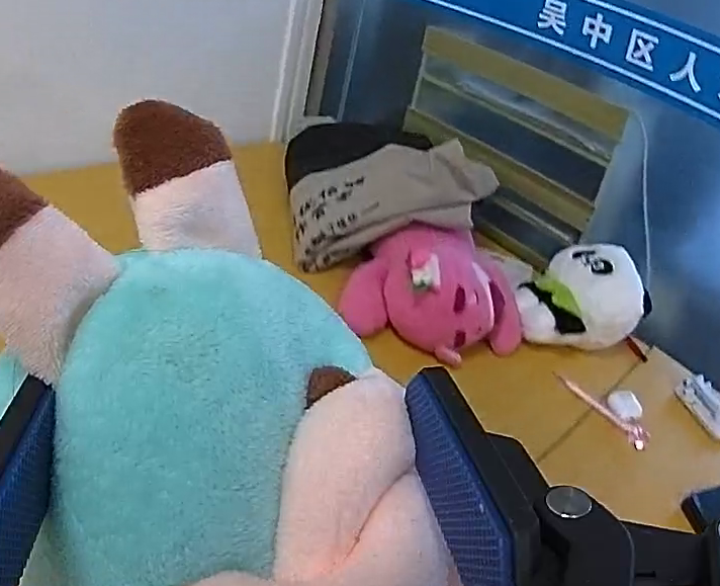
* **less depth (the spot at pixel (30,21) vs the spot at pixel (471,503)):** the spot at pixel (471,503)
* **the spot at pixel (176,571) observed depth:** 8.6 cm
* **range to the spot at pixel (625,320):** 77.7 cm
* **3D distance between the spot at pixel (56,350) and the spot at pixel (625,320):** 79.3 cm
